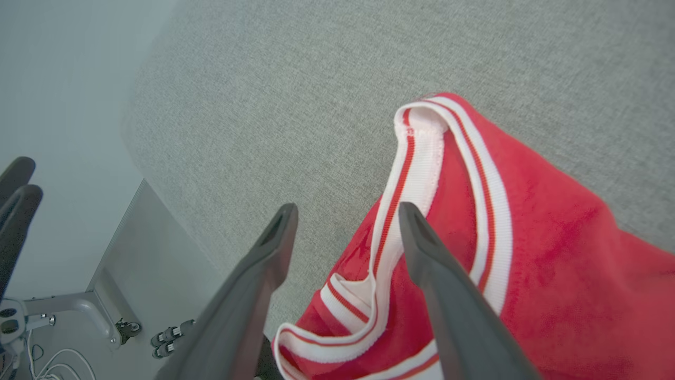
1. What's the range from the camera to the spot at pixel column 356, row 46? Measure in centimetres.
Roughly 18.5cm
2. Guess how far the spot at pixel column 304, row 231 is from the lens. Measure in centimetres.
Roughly 18.1cm
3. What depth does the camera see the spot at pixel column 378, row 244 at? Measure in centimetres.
Roughly 12.5cm
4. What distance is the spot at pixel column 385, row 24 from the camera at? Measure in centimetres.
Roughly 17.9cm
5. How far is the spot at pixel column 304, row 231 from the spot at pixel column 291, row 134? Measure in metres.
Roughly 0.073m
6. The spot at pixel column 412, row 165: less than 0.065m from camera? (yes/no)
No
